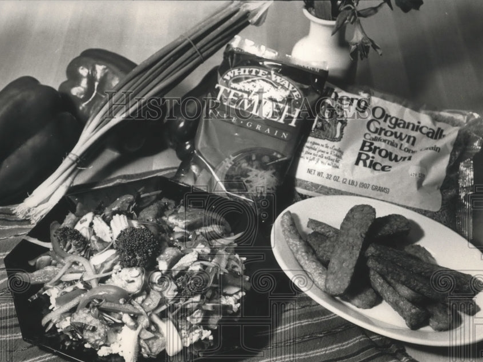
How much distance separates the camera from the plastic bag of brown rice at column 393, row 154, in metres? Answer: Around 0.829 metres.
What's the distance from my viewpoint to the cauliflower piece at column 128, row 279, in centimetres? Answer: 70.2 centimetres, roughly.
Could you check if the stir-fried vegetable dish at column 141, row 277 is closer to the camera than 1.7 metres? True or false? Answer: True.
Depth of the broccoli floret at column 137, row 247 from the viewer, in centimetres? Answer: The depth is 71.1 centimetres.
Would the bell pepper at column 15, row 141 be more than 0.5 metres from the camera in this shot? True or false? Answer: True.
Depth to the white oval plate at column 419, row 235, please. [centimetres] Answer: That's 77.6 centimetres.
